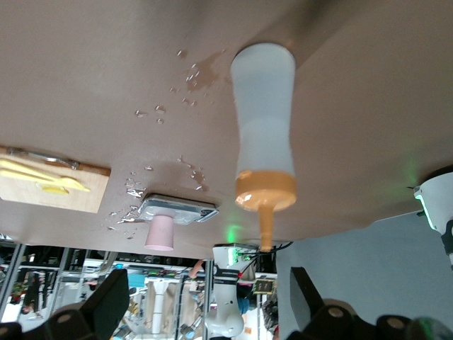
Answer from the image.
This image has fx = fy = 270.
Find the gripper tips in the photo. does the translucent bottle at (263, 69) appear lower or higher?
Higher.
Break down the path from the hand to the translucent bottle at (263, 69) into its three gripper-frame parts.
47 millimeters to the right, 147 millimeters up and 124 millimeters forward.
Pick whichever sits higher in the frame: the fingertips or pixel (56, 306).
The fingertips.
